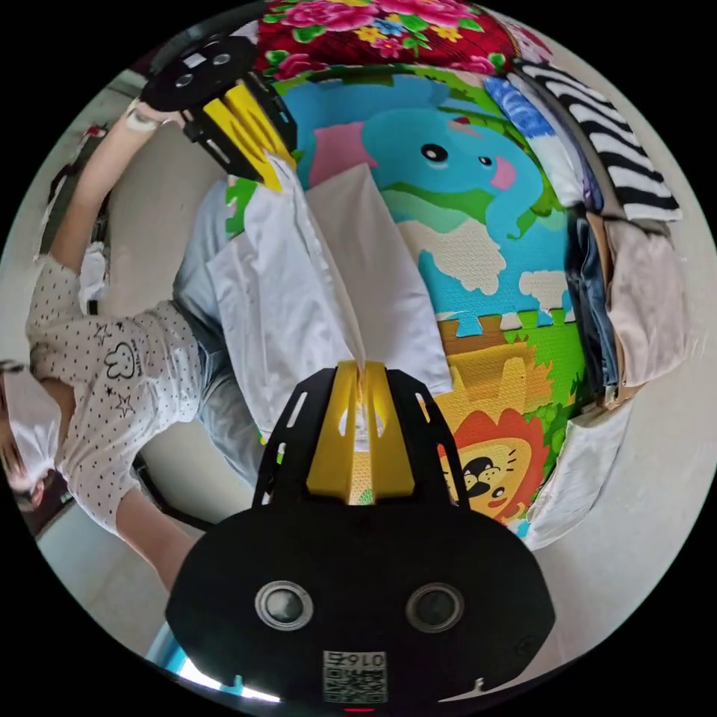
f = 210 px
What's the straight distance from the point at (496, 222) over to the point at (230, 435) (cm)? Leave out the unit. 100.1
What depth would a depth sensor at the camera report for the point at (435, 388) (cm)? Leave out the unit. 40.4
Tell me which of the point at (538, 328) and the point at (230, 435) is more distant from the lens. point at (230, 435)
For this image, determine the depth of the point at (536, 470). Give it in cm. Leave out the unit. 44.9
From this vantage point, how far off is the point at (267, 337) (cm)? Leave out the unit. 40.8
